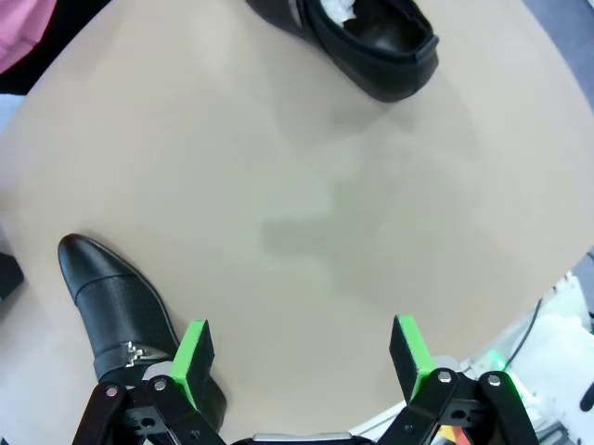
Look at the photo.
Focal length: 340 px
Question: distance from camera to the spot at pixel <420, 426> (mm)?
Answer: The camera is separated from the spot at pixel <420, 426> by 72 mm.

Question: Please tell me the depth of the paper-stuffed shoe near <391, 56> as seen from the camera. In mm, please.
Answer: Measured from the camera, the paper-stuffed shoe near <391, 56> is 213 mm away.

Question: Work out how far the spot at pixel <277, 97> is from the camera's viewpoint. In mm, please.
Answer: The spot at pixel <277, 97> has a depth from the camera of 307 mm.

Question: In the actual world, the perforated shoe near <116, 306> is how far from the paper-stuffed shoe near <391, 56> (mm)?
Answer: Straight-line distance, the perforated shoe near <116, 306> to the paper-stuffed shoe near <391, 56>: 328 mm.

